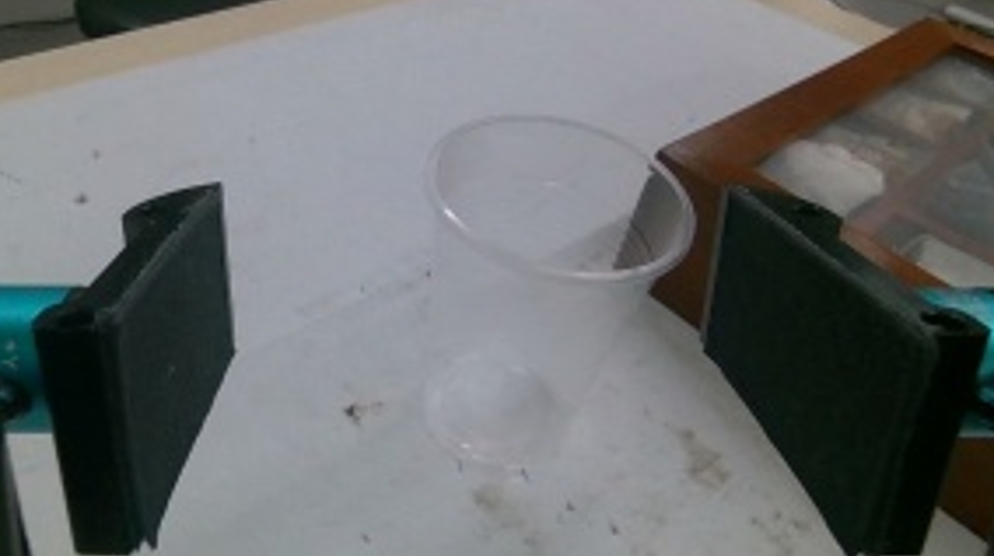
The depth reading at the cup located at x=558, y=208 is 9 inches.
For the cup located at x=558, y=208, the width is 2 inches.
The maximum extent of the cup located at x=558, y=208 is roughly 4 inches.
